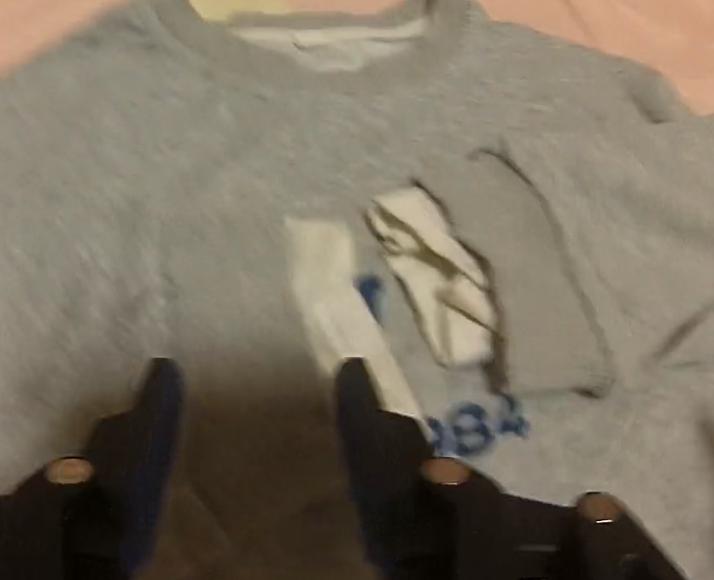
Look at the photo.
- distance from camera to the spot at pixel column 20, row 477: 0.116m
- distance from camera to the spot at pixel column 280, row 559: 0.126m
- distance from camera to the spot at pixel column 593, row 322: 0.170m
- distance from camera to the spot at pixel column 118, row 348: 0.137m
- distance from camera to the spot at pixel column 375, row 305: 0.158m
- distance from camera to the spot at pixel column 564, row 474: 0.153m
